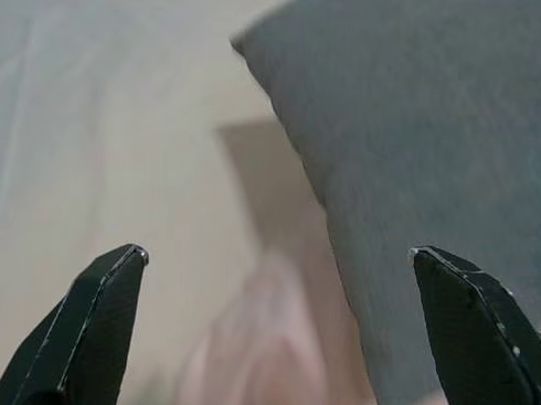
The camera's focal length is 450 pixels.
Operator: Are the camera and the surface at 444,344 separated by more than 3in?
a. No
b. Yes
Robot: b
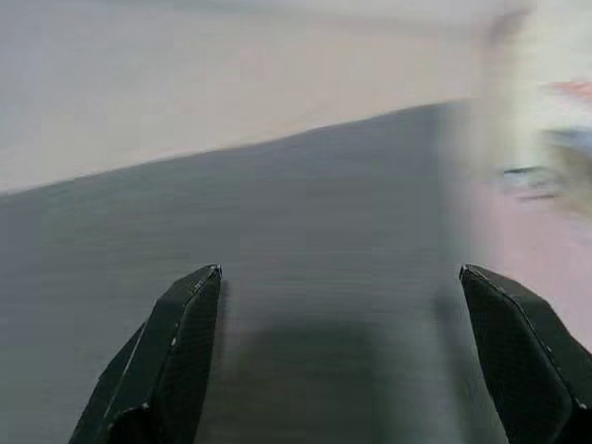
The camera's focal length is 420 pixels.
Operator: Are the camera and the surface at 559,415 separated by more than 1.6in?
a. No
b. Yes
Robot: b
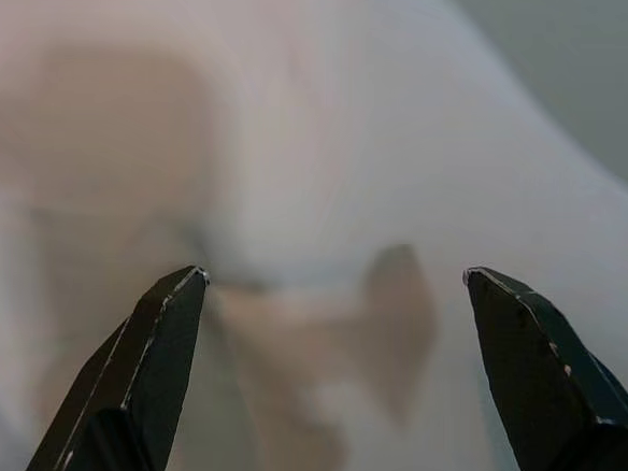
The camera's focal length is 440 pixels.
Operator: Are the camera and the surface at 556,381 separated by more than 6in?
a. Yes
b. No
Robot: b
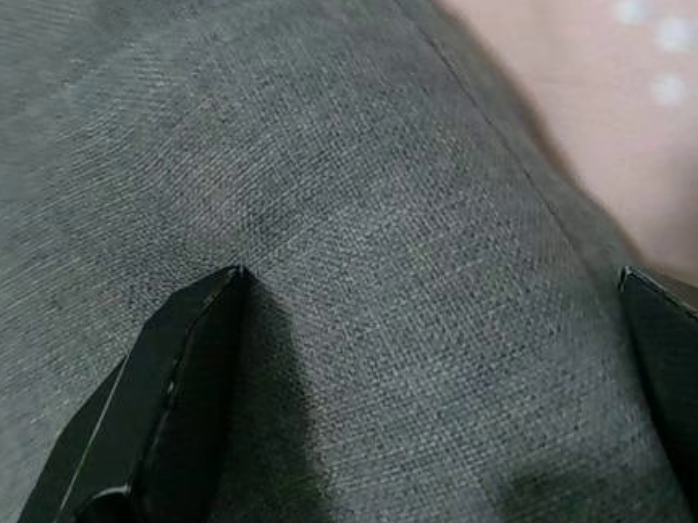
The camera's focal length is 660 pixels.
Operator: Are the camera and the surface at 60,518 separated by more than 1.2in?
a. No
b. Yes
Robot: b
